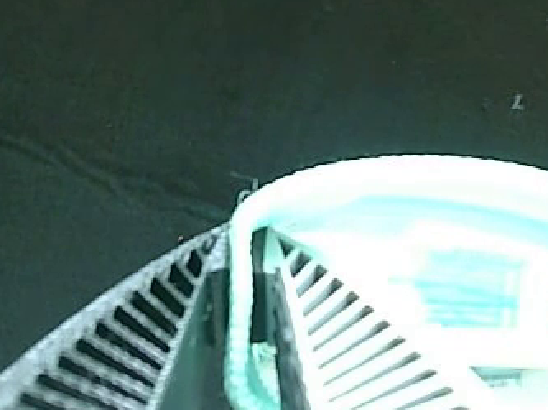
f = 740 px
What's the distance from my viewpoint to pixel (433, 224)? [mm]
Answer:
158 millimeters
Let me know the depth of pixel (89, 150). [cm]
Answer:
30.6 centimeters
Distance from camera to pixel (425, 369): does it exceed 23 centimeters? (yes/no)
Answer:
no
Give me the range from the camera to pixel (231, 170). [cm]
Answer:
30.0 centimeters
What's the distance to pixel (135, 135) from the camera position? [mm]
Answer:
307 millimeters
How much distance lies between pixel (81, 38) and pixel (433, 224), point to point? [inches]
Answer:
8.3 inches
